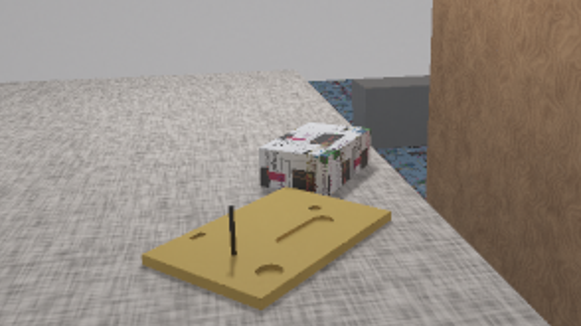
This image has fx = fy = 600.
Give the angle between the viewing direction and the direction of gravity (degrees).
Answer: 72
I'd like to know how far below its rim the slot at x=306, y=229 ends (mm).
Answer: 4
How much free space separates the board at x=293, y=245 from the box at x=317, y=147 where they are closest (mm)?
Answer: 11
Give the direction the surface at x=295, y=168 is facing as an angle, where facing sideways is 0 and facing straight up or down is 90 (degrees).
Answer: 0
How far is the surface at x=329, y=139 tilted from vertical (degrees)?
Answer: 89
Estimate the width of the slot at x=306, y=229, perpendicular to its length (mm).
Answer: 22
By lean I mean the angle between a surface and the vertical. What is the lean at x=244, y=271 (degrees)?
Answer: 90
